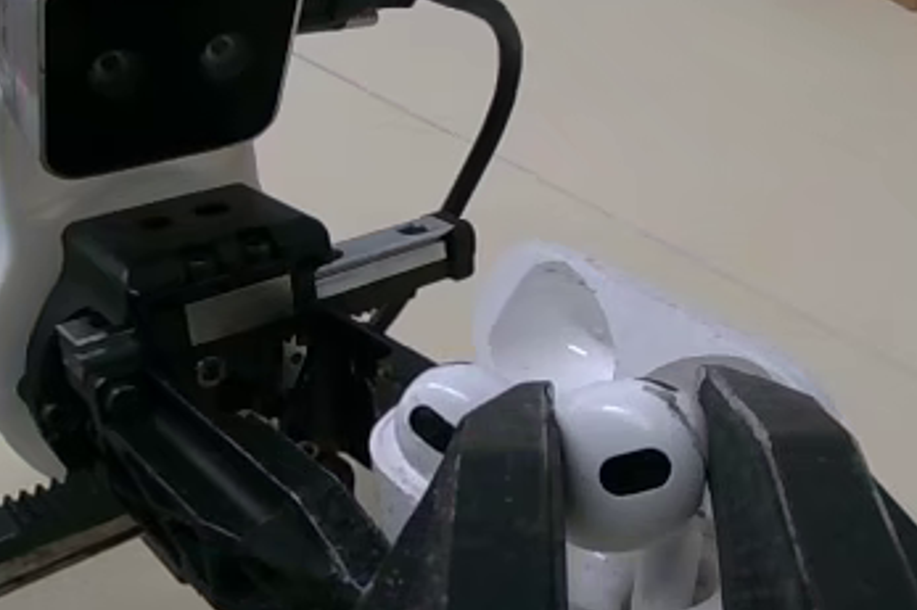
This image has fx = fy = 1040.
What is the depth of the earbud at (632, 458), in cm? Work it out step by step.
True size ≈ 1.6 cm
Opposite edges: (624, 380), (642, 548)
Size in the image = √((642 − 624)² + (548 − 380)²) = 169 px
Depth = focal length × true size / size in the image = 1040 × 1.6 / 169 = 9.8 cm
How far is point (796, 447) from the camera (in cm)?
7.8
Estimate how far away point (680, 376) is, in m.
0.10
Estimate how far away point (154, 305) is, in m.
0.16
